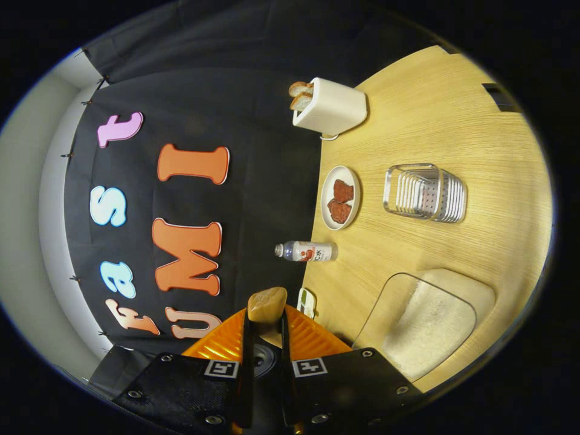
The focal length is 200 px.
<question>whats closer to the camera the white toaster at pixel (333,108) or the spot at pixel (278,164)</question>
<answer>The white toaster at pixel (333,108).</answer>
<question>whats closer to the camera the small white plate at pixel (329,185) or the spot at pixel (380,164)</question>
<answer>The spot at pixel (380,164).</answer>
<question>Depth to the spot at pixel (202,160), please.</question>
<answer>66.6cm.</answer>
